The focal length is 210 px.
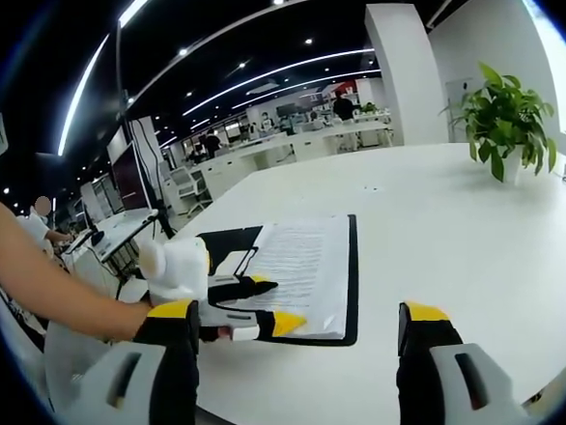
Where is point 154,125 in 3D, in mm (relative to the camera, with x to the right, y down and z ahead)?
(-3483, -2345, 4313)

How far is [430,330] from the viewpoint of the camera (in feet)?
0.28

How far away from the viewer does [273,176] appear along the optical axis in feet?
3.38

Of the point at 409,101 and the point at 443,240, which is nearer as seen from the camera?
the point at 443,240

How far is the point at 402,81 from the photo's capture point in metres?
1.89

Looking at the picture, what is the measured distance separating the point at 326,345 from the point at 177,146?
6.26 metres

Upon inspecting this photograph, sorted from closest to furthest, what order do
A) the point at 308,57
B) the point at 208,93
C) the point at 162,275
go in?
the point at 162,275 → the point at 308,57 → the point at 208,93

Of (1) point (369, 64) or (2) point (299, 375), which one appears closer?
(2) point (299, 375)

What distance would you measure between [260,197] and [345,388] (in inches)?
27.43

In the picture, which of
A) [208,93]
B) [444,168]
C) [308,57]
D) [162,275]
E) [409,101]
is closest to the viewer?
[162,275]

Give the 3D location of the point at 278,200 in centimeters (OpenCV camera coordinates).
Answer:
(-1.5, -4.1, 69.7)

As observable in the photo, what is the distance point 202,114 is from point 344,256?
634.7 cm

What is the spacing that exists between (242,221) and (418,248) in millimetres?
487

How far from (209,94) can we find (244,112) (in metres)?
1.40

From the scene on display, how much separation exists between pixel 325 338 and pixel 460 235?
1.010ft

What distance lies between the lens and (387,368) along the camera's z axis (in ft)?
0.49

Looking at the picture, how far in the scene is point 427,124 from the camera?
2032mm

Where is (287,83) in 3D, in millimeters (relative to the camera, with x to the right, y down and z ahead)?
(83, -3946, 5352)

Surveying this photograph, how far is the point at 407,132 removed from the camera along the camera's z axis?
2194mm

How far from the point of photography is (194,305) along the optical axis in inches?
5.08

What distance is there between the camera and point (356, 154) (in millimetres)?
1002

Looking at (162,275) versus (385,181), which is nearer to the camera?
(162,275)

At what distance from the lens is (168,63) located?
2250 mm
